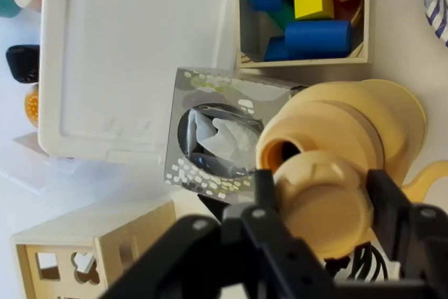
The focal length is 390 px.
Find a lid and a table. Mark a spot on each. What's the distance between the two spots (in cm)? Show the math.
Lid: at (324, 214), depth ~ 16.1 cm
Table: at (404, 55), depth ~ 41.3 cm
Offset in the image plane ~ 18.5 cm
Depth offset = 41.3 - 16.1 = 25.2 cm
Total distance = sqrt(offset in the image plane**2 + depth offset**2) = sqrt(18.5**2 + 25.2**2) = 31.3 cm
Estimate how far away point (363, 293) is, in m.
0.09
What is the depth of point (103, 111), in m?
0.45
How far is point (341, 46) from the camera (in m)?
0.38
